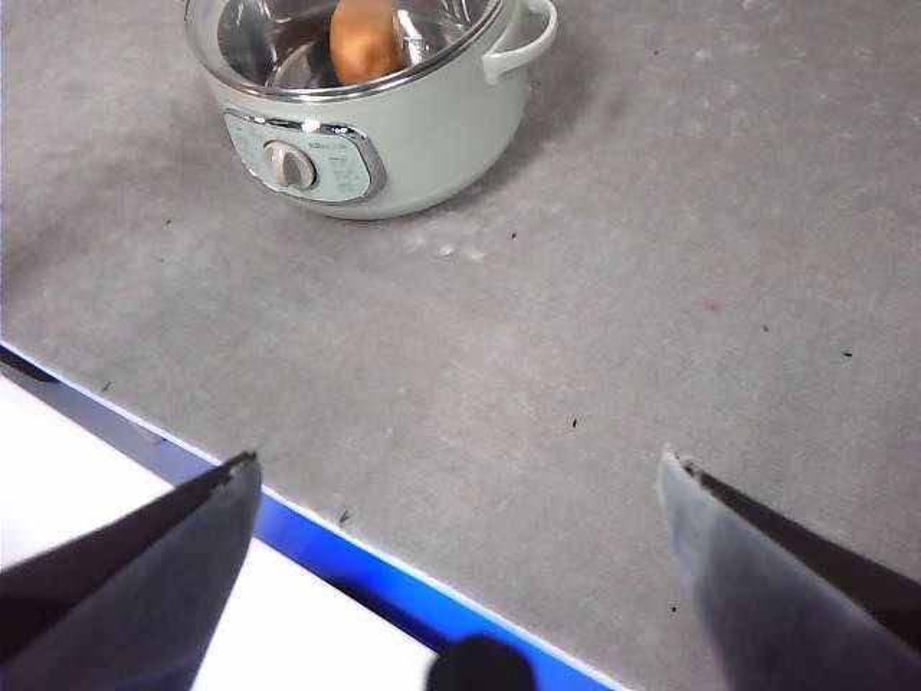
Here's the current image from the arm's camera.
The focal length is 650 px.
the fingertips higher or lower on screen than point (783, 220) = lower
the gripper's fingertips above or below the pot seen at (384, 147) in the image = below
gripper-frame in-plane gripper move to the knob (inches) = 4.9 left, 0.8 up
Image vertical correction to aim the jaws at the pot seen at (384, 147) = up
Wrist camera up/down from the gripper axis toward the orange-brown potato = up
